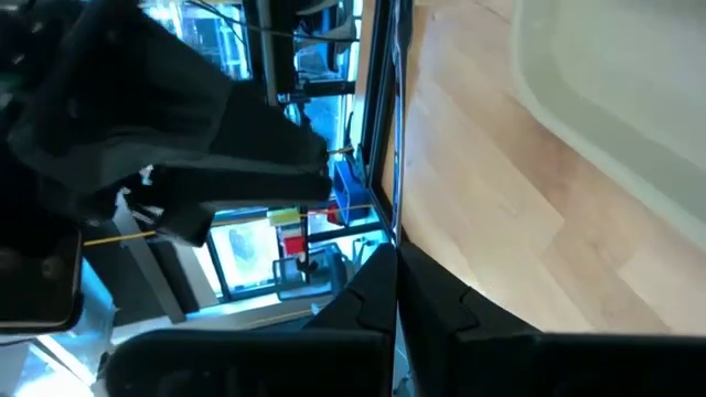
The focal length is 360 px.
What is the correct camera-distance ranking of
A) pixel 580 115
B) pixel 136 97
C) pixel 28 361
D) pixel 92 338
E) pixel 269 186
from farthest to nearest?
pixel 92 338 > pixel 28 361 > pixel 580 115 > pixel 269 186 > pixel 136 97

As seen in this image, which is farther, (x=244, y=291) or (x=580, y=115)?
(x=244, y=291)

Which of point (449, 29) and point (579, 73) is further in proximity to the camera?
point (449, 29)

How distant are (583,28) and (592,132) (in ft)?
0.230

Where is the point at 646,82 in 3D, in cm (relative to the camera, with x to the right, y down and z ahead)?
(16.1, -6.7, 19.6)

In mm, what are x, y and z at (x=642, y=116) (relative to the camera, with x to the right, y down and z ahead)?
(163, -49, 201)

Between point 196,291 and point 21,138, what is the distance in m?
4.415

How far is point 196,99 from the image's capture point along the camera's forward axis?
119 mm

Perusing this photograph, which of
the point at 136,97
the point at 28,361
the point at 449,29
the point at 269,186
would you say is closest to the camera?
the point at 136,97

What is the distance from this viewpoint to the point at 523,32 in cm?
25.1

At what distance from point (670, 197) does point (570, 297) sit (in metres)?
0.123

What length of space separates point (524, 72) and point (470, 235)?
188 mm

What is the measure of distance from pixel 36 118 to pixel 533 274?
1.088 feet

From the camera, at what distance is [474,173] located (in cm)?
36.5

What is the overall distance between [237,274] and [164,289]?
75.4 centimetres

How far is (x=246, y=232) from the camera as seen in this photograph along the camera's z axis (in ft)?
12.944

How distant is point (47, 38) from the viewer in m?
0.103

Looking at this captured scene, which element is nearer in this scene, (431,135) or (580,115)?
(580,115)

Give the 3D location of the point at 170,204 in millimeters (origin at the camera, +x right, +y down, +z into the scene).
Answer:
(-86, 1, 165)

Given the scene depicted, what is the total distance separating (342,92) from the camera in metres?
2.115

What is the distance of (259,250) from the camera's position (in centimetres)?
406.6

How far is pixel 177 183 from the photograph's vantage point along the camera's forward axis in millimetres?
165

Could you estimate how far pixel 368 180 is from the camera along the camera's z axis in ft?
2.075
